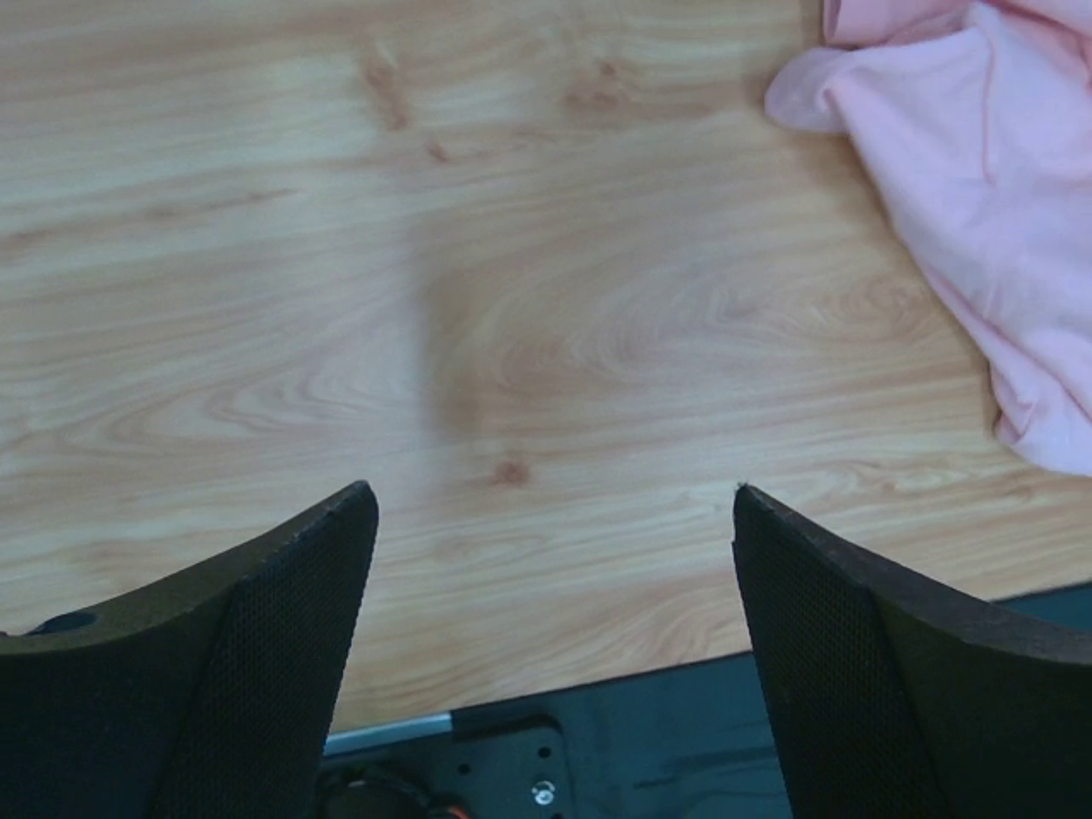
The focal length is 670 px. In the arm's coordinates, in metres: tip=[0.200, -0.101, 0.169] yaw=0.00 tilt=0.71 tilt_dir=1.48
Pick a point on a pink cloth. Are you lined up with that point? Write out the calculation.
Pink cloth: at (964, 101)
Spot straight below the gripper: (531, 406)
Error right in the picture ≈ 0.187 m
Error up in the picture ≈ 0.132 m
Picture right, in the arm's axes = (cos(yaw), sin(yaw)) = (cos(0.00), sin(0.00)) = (1.000, 0.000)
Picture up, in the arm's axes = (-sin(yaw), cos(yaw)) = (0.000, 1.000)
Move = error right × picture right + error up × picture up = 0.187 × (1.000, 0.000) + 0.132 × (0.000, 1.000) = (0.187, 0.132) m
Goal = tip + move = (0.200, -0.101) + (0.187, 0.132) = (0.387, 0.031) m
Distance to move = √(0.187² + 0.132²) = 0.229 m
Lined up (within 0.02 m)? 0.229 ≥ 0.02, so no
